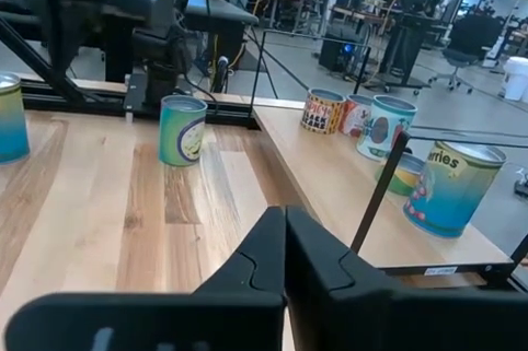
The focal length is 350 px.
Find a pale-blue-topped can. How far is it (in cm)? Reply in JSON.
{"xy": [183, 109], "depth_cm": 49.1}
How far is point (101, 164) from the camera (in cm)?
48.3
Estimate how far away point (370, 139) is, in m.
0.538
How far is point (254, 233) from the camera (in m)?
0.082
